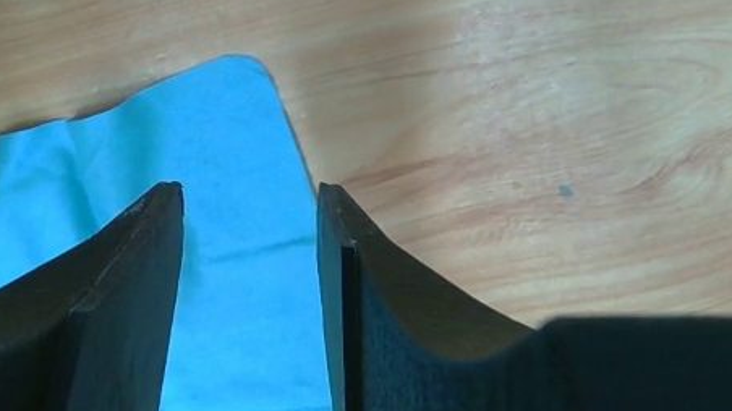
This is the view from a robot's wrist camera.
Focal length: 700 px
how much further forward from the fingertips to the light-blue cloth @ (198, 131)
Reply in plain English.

Looks like 47 millimetres.

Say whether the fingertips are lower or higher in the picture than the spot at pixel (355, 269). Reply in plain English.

The fingertips are higher in the picture.

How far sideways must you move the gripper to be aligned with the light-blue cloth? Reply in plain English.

Maybe 17 millimetres left.

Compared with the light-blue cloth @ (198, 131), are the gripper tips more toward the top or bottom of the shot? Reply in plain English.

The gripper tips are closer to the bottom edge than the light-blue cloth @ (198, 131).

